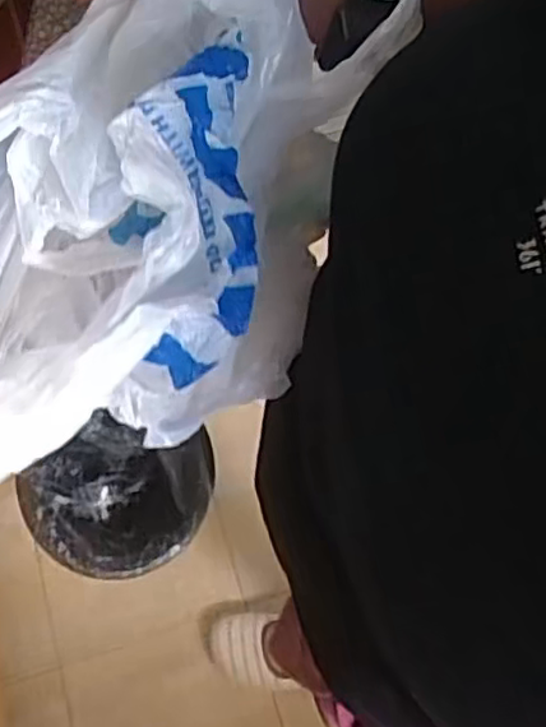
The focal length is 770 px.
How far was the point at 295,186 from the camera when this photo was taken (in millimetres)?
408

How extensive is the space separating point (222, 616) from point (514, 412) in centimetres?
94.4

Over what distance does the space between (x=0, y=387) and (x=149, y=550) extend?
34.04 inches

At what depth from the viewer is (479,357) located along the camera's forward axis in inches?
22.31

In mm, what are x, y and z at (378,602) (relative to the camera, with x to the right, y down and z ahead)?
(57, 133, 510)

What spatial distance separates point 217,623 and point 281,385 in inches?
39.93

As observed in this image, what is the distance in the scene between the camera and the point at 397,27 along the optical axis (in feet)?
1.025

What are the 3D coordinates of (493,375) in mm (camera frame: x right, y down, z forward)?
(143, 2, 557)

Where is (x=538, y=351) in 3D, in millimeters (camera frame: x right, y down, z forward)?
(173, -14, 556)

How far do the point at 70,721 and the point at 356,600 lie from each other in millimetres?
973

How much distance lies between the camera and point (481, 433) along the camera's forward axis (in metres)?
0.552

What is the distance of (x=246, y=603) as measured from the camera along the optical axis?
1398mm

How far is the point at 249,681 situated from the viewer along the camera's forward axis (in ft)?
4.417

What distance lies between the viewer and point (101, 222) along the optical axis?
0.973ft

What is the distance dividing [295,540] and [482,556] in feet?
0.359

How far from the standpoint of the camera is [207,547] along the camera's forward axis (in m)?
1.377

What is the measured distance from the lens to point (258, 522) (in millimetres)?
1395

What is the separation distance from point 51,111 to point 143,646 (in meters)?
1.200
